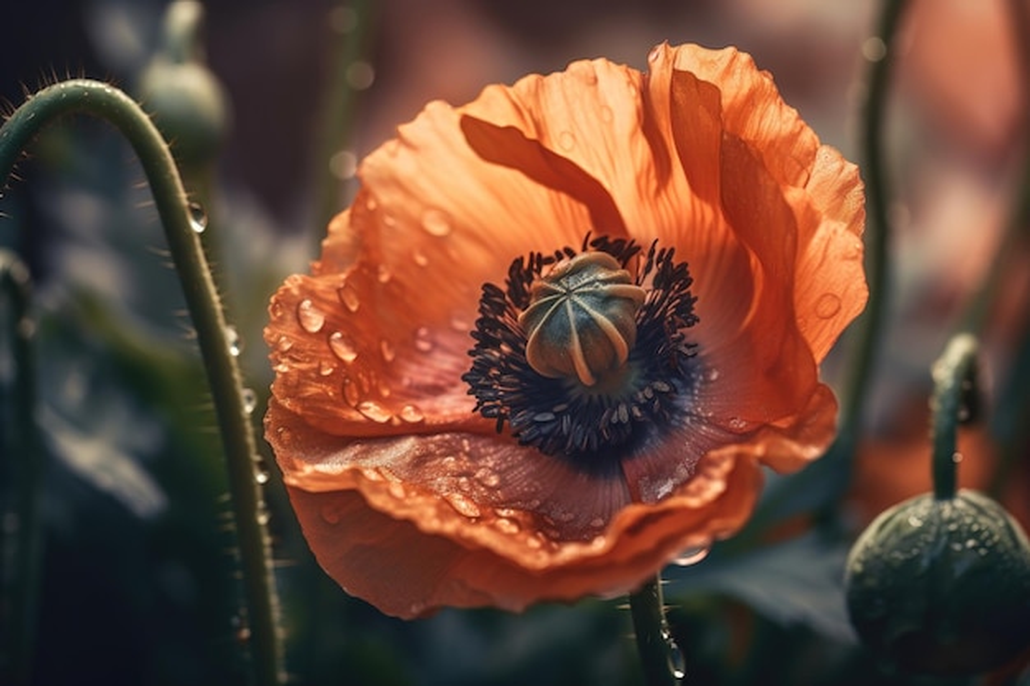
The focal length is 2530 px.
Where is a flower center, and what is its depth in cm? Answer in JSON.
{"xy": [584, 347], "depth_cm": 32.1}
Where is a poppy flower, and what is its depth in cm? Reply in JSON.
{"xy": [566, 336], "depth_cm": 31.7}
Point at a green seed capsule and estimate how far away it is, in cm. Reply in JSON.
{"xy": [583, 319], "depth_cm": 31.6}
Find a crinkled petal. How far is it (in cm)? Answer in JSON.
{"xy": [502, 542], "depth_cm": 27.6}
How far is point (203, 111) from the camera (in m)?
0.40
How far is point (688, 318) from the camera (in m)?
0.33
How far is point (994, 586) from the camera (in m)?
0.32
